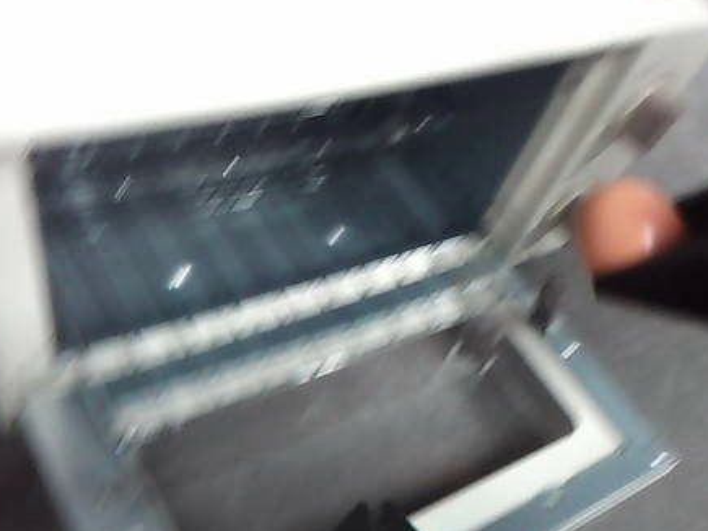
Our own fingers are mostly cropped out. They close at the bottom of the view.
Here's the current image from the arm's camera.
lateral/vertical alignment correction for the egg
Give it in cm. Right 11.2 cm and up 0.6 cm
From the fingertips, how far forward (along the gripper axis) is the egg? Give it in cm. 22.7 cm
